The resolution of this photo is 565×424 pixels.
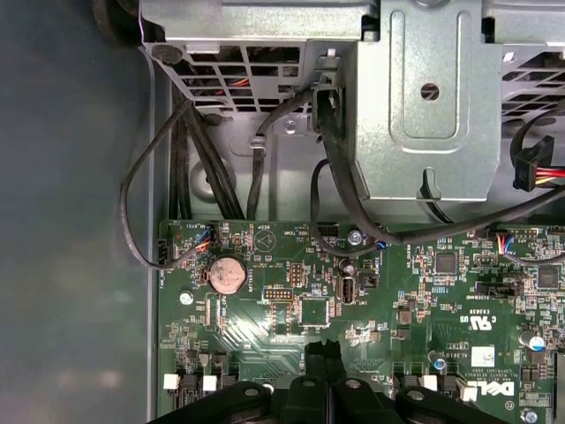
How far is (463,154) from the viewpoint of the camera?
4.50 inches

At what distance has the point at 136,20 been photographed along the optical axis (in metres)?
0.143

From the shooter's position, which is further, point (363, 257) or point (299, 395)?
point (363, 257)

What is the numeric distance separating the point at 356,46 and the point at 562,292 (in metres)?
0.185

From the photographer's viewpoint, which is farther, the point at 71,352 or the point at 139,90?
the point at 139,90

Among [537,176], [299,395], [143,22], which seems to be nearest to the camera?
[299,395]

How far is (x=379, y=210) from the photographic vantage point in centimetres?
20.9

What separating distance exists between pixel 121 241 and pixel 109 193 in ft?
0.079

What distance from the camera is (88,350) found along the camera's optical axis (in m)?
0.133

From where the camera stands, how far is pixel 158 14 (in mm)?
117

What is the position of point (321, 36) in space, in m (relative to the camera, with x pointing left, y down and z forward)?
(-0.014, -0.062, 0.118)

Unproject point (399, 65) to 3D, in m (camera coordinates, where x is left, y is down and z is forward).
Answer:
(-0.039, -0.050, 0.114)

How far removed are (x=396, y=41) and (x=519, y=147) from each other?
0.104m

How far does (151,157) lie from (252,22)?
9.7 centimetres

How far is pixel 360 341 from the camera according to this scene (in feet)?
0.647

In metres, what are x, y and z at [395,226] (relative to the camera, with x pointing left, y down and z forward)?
(-0.064, 0.004, 0.196)

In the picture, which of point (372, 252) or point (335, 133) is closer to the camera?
point (335, 133)

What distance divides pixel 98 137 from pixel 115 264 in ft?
0.180

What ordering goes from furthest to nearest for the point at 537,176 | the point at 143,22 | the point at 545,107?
the point at 545,107 → the point at 537,176 → the point at 143,22

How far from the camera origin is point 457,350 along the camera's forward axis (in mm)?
197

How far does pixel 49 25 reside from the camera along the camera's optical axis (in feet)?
0.361

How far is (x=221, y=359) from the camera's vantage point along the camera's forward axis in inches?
7.74

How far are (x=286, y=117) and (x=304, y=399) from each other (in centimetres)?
15.5
